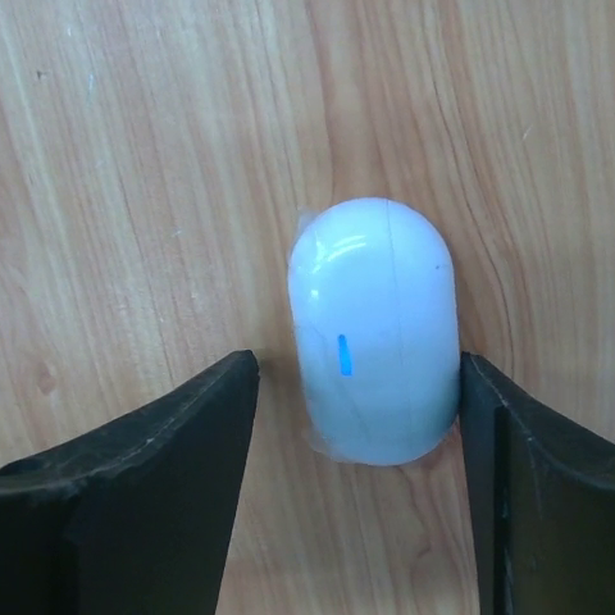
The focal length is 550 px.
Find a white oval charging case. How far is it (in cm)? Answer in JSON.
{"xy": [372, 265], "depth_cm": 12.2}
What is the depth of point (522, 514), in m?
0.080
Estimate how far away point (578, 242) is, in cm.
14.5
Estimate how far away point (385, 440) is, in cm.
13.2
